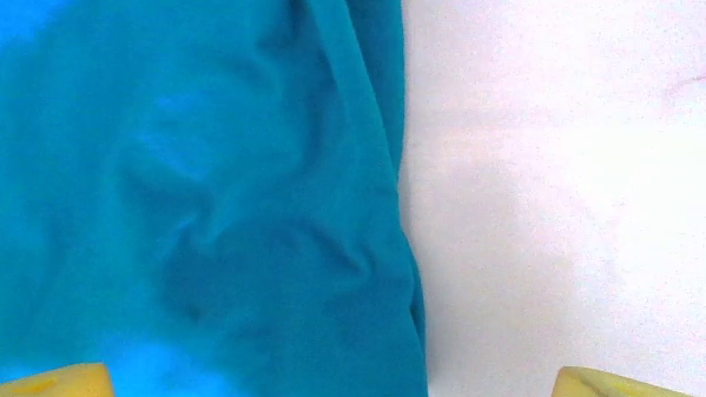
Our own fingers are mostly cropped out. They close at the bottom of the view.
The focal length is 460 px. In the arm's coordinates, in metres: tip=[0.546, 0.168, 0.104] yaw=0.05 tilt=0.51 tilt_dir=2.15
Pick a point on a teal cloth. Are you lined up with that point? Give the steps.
Teal cloth: pixel (178, 110)
Going straight down, the gripper lands at: (387, 314)
Gap right in the image ~ -0.077 m
Gap up in the image ~ 0.072 m
Image right, in the arm's axes = (cos(yaw), sin(yaw)) = (cos(0.05), sin(0.05)) = (0.999, 0.050)
Image up, in the arm's axes = (-sin(yaw), cos(yaw)) = (-0.050, 0.999)
Move = gap right * image right + gap up * image up = -0.077 * (0.999, 0.050) + 0.072 * (-0.050, 0.999) = (-0.081, 0.068) m
Target = tip + move = (0.546, 0.168) + (-0.081, 0.068) = (0.465, 0.236) m
Length of the move = sqrt((-0.081)**2 + 0.068**2) = 0.106 m
Lined up (within 0.02 m)? 0.106 >= 0.02, so no
